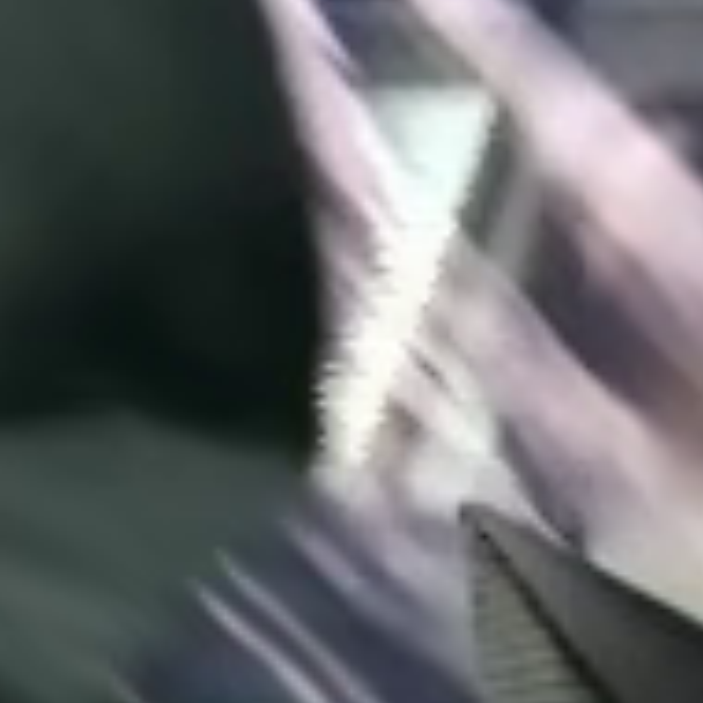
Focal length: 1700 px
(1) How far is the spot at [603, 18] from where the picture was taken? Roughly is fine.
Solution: Roughly 0.14 metres
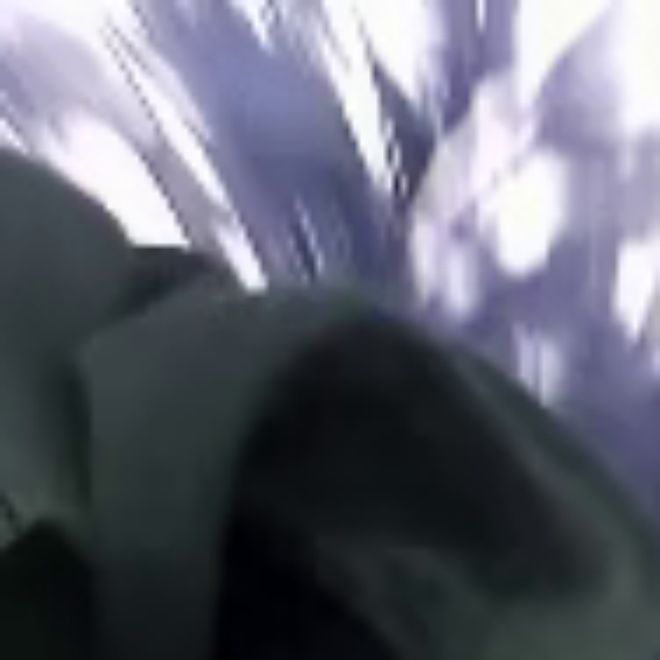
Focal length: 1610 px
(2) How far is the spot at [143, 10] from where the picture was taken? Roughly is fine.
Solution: Roughly 0.28 metres
